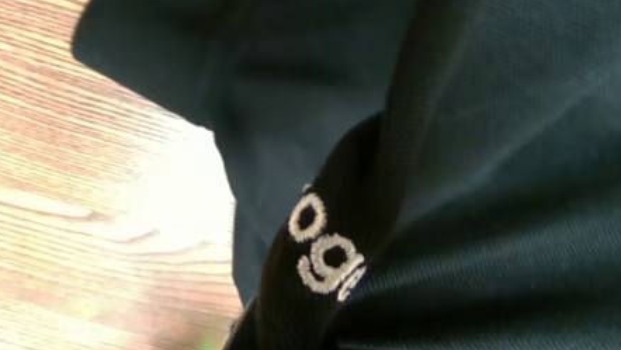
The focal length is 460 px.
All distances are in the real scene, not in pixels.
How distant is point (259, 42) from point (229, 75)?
0.02 m

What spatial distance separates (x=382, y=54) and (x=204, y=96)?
8.2cm

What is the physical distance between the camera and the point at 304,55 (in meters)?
0.20

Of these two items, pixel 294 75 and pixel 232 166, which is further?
pixel 232 166

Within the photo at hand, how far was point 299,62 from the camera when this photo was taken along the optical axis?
0.656ft

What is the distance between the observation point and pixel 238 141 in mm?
217

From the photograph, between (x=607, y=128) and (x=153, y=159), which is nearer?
(x=607, y=128)

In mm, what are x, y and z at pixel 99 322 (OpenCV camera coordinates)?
(-163, 113, 344)

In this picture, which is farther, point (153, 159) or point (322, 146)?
point (153, 159)

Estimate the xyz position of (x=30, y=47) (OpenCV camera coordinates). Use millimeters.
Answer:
(-135, -62, 210)

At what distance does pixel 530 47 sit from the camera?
6.18 inches

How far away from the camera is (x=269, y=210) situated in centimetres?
23.5

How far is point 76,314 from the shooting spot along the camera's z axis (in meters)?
0.34

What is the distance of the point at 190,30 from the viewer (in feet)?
0.65

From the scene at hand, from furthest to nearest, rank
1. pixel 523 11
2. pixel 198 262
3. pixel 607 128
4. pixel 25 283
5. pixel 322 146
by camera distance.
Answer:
pixel 25 283
pixel 198 262
pixel 322 146
pixel 607 128
pixel 523 11

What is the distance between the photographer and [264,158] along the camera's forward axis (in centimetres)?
22.1

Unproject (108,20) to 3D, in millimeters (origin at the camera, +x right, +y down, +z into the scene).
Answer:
(-90, -69, 197)

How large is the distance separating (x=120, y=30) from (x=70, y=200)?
0.12 metres

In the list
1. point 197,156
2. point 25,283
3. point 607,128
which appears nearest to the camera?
point 607,128

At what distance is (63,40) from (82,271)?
0.17 metres

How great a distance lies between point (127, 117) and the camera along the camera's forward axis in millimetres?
231

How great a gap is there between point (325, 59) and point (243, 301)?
0.16 metres

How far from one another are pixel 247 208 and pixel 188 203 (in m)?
0.05
